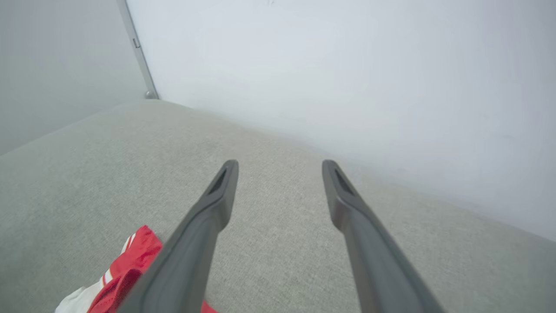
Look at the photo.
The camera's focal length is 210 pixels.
Under 20cm from the camera, point 439,63? Yes or no?
No.
Point 148,209 vs point 57,107: is the first one farther from the camera? Yes or no?
No.
I need to know if point 339,214 is closer than 5.4cm to the camera. Yes or no?
No.
In terms of distance to the camera, which is greater: point 47,73 or point 380,128?
point 47,73
depth of point 124,31
(in cm)
84.4
How much distance lies between point 124,31 and point 47,73, point to point in cm?
31.4
